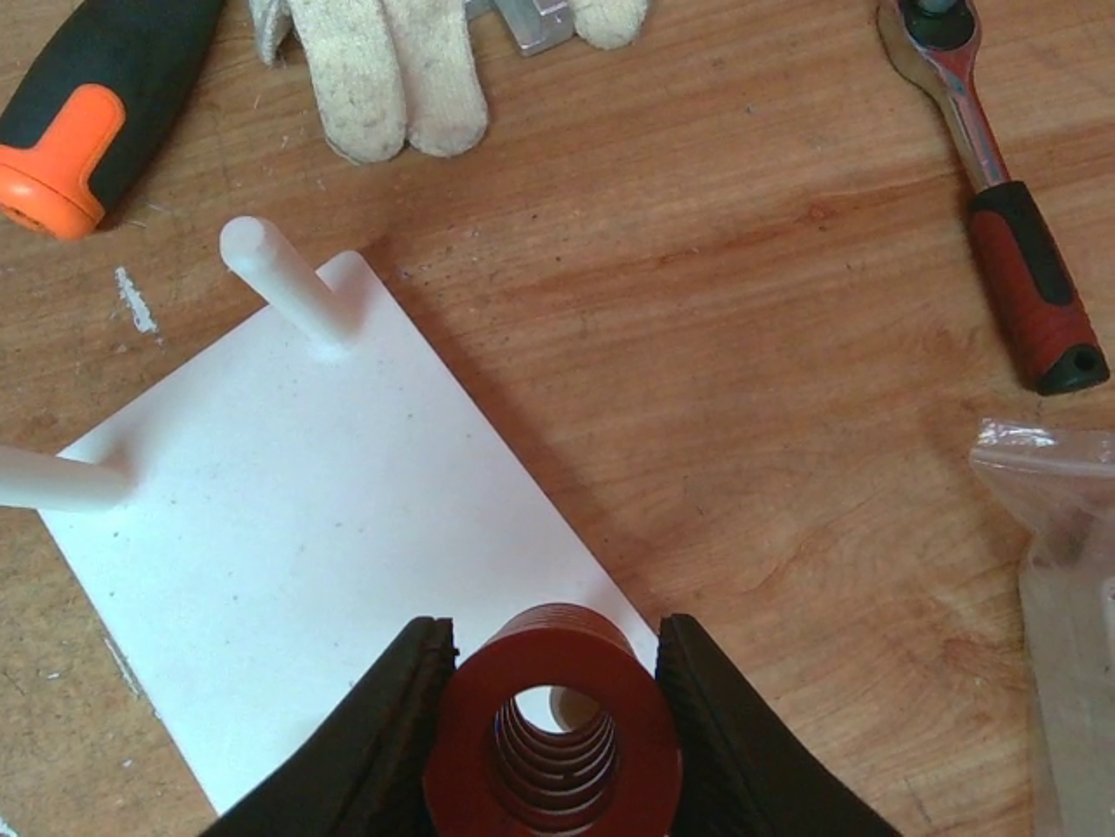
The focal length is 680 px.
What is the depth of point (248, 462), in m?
0.197
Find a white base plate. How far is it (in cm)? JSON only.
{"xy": [323, 501], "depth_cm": 19.4}
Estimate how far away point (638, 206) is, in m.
0.227
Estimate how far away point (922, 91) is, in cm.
23.3
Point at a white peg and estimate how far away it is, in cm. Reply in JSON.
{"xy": [37, 480], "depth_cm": 16.3}
